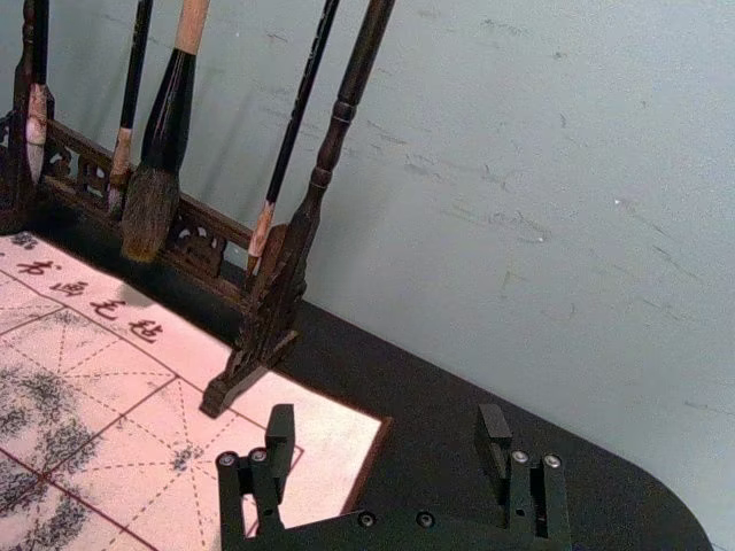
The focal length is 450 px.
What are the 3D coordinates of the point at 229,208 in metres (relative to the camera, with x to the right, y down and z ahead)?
(-0.134, -0.067, 0.448)

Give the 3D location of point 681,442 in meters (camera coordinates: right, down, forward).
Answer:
(0.291, 0.153, 0.412)

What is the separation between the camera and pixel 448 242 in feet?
1.353

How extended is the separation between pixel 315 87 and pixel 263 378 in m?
0.250

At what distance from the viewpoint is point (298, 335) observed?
373 millimetres

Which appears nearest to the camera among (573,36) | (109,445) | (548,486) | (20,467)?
(548,486)

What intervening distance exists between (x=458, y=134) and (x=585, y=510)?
31.4 cm

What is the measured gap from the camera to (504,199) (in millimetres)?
391

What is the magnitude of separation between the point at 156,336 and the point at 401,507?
21.1 centimetres

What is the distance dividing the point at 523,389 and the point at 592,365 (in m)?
0.066

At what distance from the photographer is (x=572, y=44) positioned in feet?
1.140

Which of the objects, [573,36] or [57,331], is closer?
[57,331]

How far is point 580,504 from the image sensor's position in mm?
342

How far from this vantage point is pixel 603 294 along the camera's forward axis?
1.288 feet

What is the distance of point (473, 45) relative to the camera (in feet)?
1.195

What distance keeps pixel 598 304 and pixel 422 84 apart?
24.5 cm

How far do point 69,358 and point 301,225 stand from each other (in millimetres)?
175

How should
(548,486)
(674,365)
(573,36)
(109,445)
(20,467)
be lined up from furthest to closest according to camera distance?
1. (674,365)
2. (573,36)
3. (109,445)
4. (20,467)
5. (548,486)

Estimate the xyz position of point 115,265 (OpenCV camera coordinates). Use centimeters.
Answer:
(-21.7, -0.9, 39.1)

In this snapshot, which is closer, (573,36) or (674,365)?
(573,36)

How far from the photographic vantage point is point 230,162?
0.433 meters

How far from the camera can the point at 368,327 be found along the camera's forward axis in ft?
1.478
